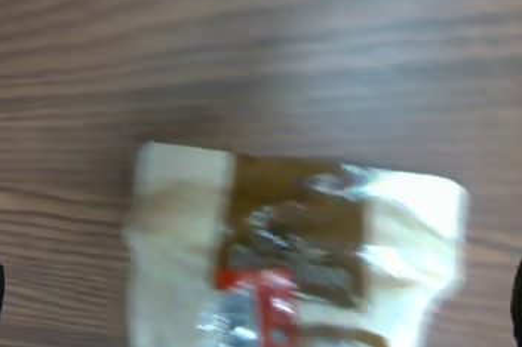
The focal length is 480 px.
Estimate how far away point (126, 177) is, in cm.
24.4
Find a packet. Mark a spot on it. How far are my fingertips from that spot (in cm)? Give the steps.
Where the fingertips would meet: pixel (246, 277), depth: about 9.5 cm
Packet: pixel (297, 267), depth: about 21.6 cm
Forward = object depth - fingertip depth = 21.6 - 9.5 = 12.1 cm
Right of the fingertips: about 2.2 cm
Down from the fingertips: about 3.9 cm
Distance = sqrt(forward^2 + right^2 + down^2) = sqrt(12.1^2 + 2.2^2 + 3.9^2) = 12.9 cm
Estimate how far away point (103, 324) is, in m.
0.247
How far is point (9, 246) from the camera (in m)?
0.248
